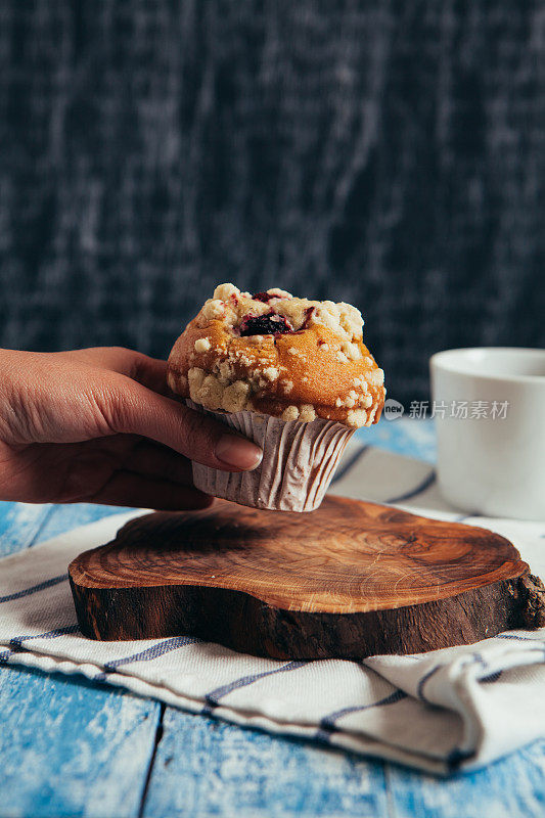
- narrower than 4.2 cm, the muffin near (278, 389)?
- no
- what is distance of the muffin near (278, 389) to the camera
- 42.8 cm
